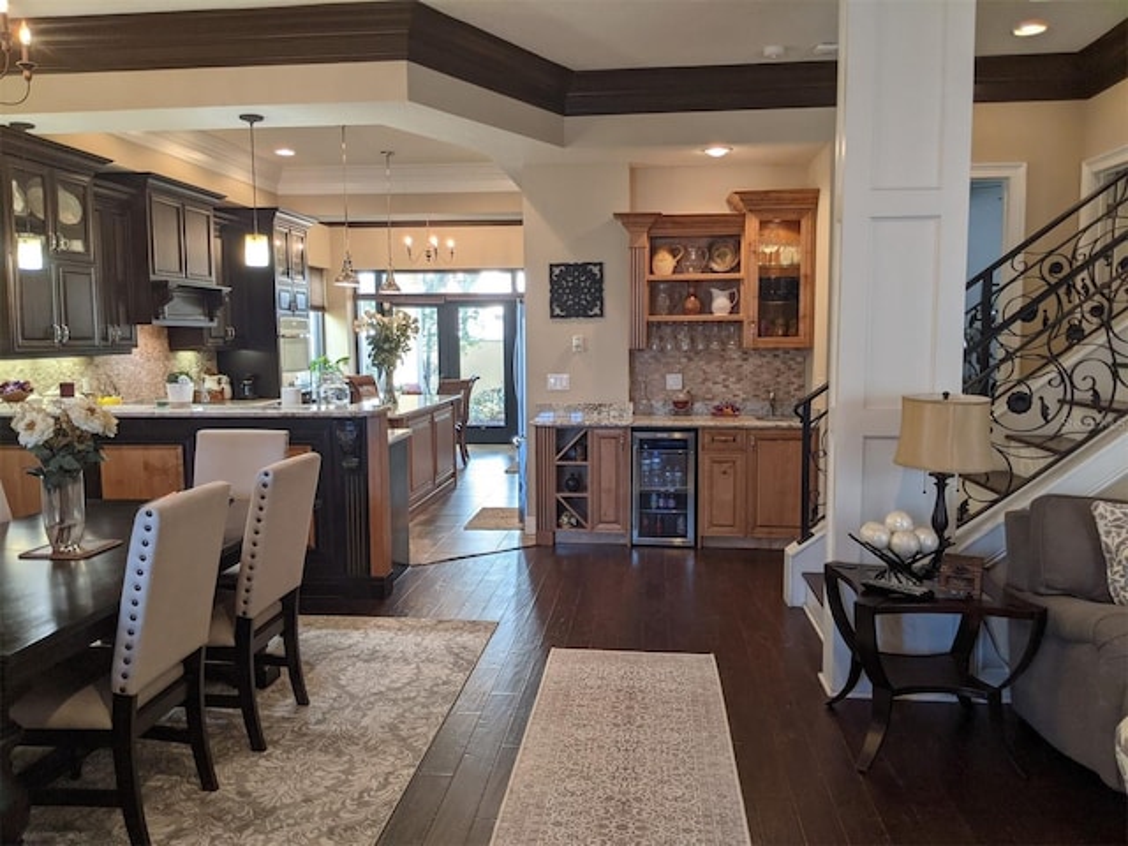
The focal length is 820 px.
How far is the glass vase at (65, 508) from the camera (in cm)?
291.2
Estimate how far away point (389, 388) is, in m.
7.443
